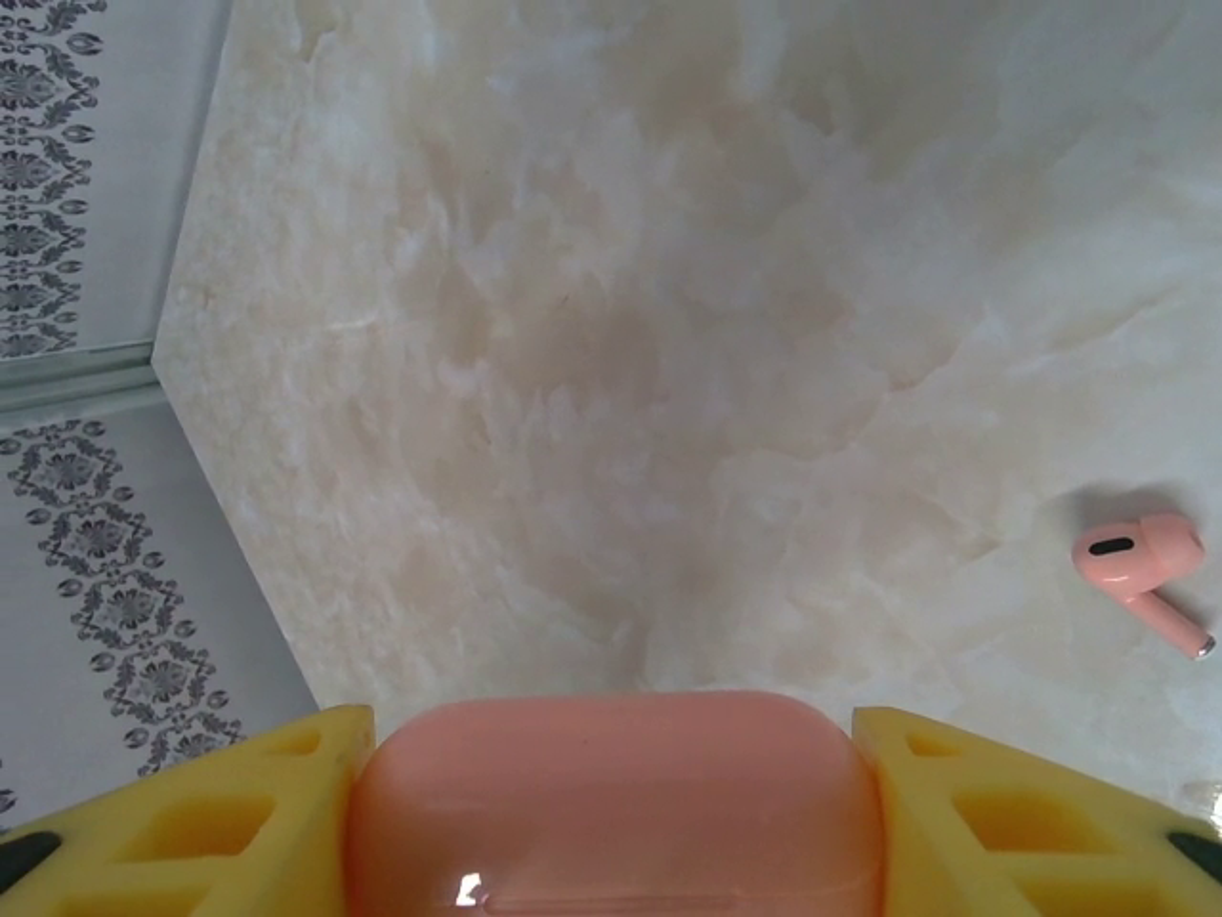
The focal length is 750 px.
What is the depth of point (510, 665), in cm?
34.3
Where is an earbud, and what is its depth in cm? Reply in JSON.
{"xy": [1142, 564], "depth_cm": 14.8}
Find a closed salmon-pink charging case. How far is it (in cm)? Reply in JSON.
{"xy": [611, 810], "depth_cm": 7.1}
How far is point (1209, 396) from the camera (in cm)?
14.4
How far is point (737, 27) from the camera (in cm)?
18.7
